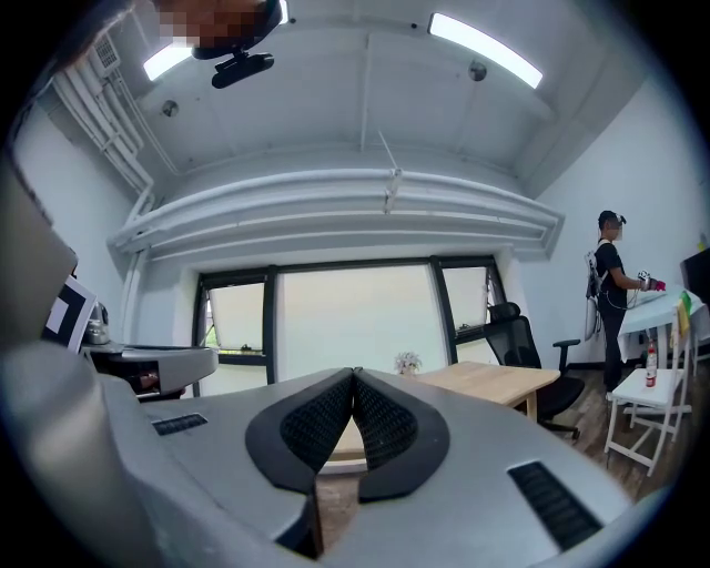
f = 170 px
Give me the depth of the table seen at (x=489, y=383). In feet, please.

Around 2.0 feet.

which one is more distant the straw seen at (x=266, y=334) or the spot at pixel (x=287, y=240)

No straw in this image.

